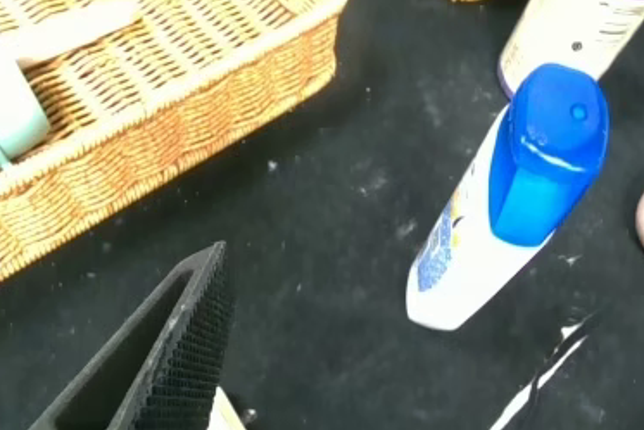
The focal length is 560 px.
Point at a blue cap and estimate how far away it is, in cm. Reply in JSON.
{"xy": [553, 133], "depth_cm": 17.5}
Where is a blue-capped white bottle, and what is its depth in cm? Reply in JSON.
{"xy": [530, 177], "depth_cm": 17.7}
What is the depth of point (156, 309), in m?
0.096
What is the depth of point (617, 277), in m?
0.354
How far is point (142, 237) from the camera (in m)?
0.304
